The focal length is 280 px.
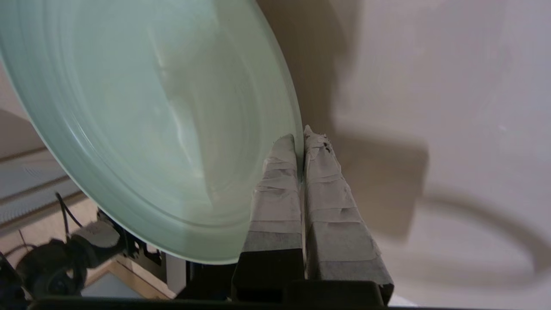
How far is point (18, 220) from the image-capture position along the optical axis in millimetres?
1382

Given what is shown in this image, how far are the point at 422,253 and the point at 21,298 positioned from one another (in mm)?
609

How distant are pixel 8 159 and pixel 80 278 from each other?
1.658 metres

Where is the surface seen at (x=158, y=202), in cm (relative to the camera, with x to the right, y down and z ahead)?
(-10.1, 3.9, 23.3)

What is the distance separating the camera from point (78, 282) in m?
0.511

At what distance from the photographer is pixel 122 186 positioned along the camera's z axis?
0.235m

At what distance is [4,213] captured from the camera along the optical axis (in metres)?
1.332

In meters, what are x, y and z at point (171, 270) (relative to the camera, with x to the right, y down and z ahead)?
(-0.185, 0.199, 0.477)

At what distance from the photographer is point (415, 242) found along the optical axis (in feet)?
0.606

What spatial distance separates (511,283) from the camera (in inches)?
6.63

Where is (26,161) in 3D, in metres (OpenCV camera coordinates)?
(-1.507, 0.031, 1.633)

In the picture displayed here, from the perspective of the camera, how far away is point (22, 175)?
1516 millimetres

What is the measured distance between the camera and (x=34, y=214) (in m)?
1.426

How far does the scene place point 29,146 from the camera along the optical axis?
1719 millimetres
